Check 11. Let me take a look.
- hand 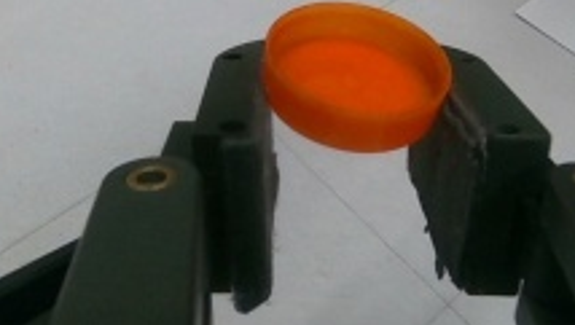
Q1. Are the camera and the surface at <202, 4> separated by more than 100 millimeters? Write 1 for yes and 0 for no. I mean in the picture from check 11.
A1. 1

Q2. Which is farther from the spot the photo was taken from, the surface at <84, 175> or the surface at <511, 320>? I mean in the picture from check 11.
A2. surface at <84, 175>

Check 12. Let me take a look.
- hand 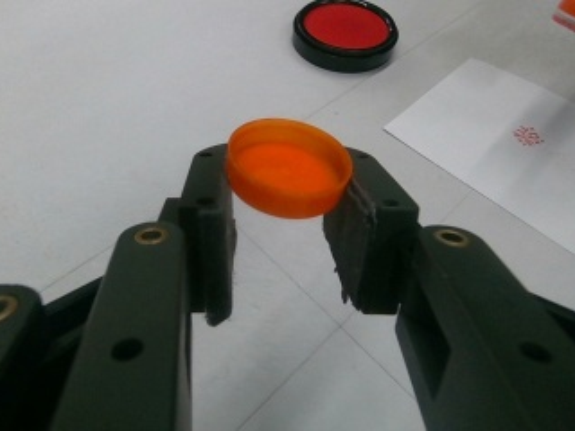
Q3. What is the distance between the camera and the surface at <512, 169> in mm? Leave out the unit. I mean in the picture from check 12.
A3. 219

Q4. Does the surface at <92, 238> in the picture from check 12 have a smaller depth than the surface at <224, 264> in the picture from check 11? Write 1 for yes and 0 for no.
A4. 0

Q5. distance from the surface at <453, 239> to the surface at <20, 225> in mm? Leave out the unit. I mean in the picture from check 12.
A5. 178

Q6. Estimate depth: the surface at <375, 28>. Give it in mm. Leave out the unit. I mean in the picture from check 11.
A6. 110

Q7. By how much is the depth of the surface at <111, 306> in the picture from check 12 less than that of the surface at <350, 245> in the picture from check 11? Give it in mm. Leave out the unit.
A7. 112

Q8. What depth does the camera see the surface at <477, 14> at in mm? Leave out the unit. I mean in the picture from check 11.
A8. 216

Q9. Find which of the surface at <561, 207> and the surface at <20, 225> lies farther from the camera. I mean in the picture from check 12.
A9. surface at <561, 207>

